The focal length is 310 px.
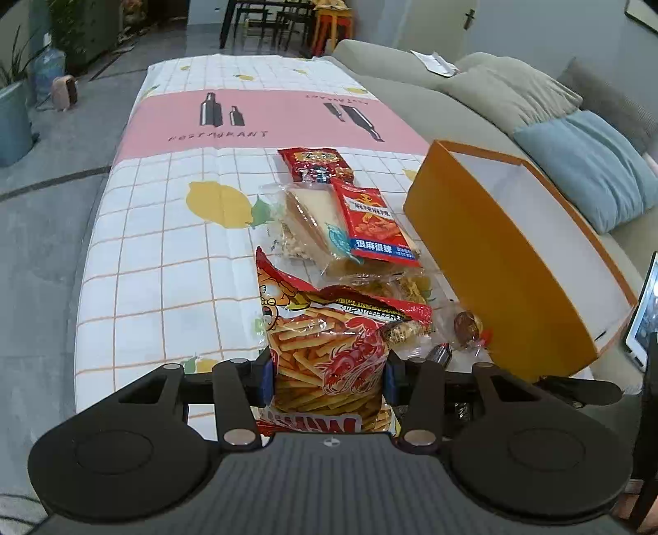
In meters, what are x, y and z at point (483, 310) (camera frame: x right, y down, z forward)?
(0.161, 0.037, 0.294)

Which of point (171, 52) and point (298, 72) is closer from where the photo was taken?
point (298, 72)

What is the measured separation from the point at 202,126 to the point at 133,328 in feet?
1.22

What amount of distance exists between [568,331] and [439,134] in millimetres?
597

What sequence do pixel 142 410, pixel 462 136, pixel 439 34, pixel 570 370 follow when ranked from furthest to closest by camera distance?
pixel 439 34 > pixel 462 136 > pixel 570 370 > pixel 142 410

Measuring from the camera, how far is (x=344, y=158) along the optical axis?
45.6 centimetres

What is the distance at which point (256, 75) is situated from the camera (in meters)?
0.67

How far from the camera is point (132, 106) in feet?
4.12

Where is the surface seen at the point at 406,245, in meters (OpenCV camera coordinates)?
(0.070, -0.027, 0.271)

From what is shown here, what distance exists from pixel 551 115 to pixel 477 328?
1.00m

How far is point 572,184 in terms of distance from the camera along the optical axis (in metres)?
0.62

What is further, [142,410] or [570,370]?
[570,370]

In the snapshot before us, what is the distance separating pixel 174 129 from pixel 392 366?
0.51 meters

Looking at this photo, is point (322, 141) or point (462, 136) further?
point (462, 136)

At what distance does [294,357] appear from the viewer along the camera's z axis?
11.5 cm

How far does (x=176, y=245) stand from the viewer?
286 millimetres

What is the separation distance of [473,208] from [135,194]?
1.285ft

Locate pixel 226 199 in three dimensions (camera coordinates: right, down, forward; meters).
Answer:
(-0.122, -0.090, 0.341)

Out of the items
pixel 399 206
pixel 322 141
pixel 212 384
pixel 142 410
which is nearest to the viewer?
pixel 142 410

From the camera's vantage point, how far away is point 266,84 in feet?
2.06

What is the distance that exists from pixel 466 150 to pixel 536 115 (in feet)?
2.55

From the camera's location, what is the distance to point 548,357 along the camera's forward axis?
0.22m

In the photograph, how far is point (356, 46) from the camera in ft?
3.19
